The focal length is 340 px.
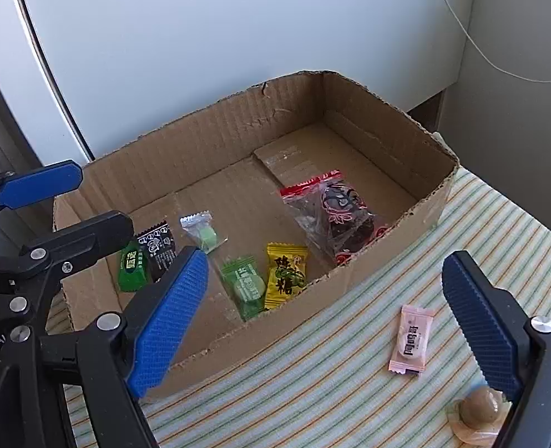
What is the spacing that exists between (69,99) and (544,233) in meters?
0.401

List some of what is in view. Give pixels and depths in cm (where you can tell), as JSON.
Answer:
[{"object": "black packet", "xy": [158, 245], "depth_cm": 24.6}, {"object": "clear-wrapped green candy", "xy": [205, 234]}, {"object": "dark green packet", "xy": [133, 262], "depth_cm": 24.4}, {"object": "brown round candy", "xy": [481, 413], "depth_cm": 15.0}, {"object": "pink packet", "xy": [412, 338], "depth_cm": 19.5}, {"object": "light green packet", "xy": [244, 283], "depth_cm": 23.0}]

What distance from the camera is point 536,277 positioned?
199mm

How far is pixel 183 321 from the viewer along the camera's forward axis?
9.6cm

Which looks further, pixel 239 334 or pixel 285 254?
pixel 285 254

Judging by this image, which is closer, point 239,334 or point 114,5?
point 239,334

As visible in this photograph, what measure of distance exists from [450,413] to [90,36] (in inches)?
13.85

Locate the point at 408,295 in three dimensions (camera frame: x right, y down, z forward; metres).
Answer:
(0.088, 0.051, 0.217)

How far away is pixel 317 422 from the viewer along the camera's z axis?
178 millimetres

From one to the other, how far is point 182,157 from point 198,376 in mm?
175

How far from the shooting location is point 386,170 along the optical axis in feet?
0.900

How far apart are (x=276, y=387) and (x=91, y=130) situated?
241 millimetres

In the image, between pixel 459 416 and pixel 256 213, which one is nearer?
pixel 459 416

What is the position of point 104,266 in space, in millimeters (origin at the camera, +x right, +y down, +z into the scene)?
(-137, 39, 250)

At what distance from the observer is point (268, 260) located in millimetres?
234

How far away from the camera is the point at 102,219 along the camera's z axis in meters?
0.134

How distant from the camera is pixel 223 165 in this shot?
0.990ft

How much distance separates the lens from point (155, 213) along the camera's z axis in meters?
0.278
